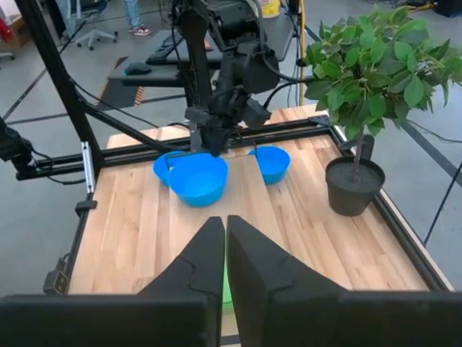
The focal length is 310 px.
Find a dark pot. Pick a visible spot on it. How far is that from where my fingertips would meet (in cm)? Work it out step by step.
Where the fingertips would meet: pixel (225, 229), depth ≈ 10.9 cm
Dark pot: pixel (353, 187), depth ≈ 67.2 cm
Forward = object depth - fingertip depth = 67.2 - 10.9 = 56.3 cm
Right of the fingertips ≈ 33.1 cm
Down from the fingertips ≈ 0.7 cm
Straight-line distance = √(forward² + right² + down²) = √(56.3² + 33.1² + 0.7²) = 65.3 cm
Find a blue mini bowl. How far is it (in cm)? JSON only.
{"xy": [165, 160], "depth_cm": 92.0}
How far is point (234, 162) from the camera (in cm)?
70.0
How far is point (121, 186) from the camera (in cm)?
91.9
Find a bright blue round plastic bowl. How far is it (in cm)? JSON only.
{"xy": [271, 157], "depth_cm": 85.5}
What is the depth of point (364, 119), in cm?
48.6
